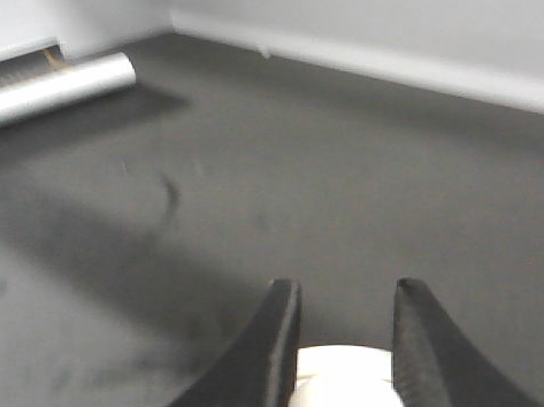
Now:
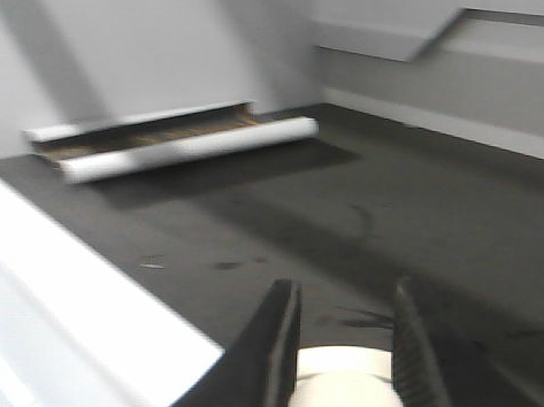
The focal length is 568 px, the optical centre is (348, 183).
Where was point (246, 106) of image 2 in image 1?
[54, 49]
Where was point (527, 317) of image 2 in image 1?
[342, 329]
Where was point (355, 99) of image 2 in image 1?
[201, 23]
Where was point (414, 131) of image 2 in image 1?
[267, 60]
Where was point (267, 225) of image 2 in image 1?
[31, 228]
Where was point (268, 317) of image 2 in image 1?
on the gripper
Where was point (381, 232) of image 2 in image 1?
[185, 218]
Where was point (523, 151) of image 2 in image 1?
[388, 75]
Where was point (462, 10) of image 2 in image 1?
out of view
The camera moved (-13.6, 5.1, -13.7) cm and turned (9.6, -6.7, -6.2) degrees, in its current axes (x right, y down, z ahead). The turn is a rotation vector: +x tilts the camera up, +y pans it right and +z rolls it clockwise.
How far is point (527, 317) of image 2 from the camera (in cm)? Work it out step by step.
Match in image 1: (342, 329)
Lens distortion: small
With the camera's turn undone = (342, 329) rotated by (-9.6, 6.7, 6.2) degrees = (388, 439)
Shift in x = 388 - 527 = -139 px
Pixels from centre = 388 - 348 = 40 px
Depth = (focal length * move right - pixels from centre * move ahead) / shift = (568 * (-13.6) - 40 * (-13.7)) / (-139) = (-7724.8 - (-548)) / (-139) = -7176.8 / (-139) = 51.6 cm
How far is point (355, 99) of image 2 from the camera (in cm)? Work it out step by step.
Match in image 1: (201, 23)
Lens distortion: small
With the camera's turn undone = (201, 23) rotated by (-9.6, 6.7, 6.2) degrees = (286, 114)
Shift in x = 286 - 355 = -69 px
Pixels from centre = 286 - 348 = -62 px
Depth = (focal length * move right - pixels from centre * move ahead) / shift = (568 * (-13.6) - (-62) * (-13.7)) / (-69) = (-7724.8 - 849.4) / (-69) = -8574.2 / (-69) = 124.3 cm
